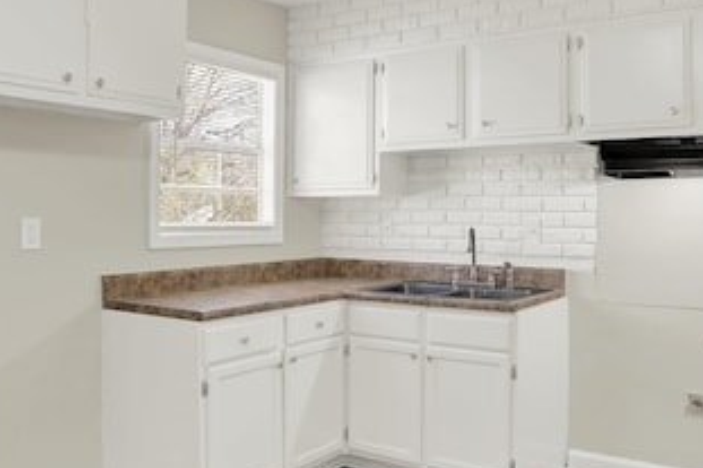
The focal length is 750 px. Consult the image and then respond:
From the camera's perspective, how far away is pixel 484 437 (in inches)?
133

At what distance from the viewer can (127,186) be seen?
11.8ft

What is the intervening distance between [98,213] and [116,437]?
39.2 inches

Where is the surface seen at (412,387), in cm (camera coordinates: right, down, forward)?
(30, 73, 360)

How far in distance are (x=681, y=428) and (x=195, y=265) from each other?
249 centimetres

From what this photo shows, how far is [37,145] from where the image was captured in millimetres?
3251

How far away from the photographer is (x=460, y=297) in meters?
3.81

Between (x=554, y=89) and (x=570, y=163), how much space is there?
0.45 m

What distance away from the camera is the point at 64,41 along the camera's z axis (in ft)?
9.58

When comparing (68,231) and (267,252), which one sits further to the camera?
(267,252)

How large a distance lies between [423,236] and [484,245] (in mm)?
390

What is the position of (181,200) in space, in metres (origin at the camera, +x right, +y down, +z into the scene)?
(-0.86, -0.18, 3.94)

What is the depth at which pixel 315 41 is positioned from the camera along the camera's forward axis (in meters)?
4.40

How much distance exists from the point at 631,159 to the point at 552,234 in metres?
0.58

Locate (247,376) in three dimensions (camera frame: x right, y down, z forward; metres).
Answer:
(-0.44, 0.61, 3.28)

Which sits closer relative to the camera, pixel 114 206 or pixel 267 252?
pixel 114 206

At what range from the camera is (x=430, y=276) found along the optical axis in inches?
166

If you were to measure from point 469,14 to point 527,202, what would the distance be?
1.02 m

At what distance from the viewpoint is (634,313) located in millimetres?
3574

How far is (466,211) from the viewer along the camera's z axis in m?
4.11

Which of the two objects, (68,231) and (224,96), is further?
(224,96)
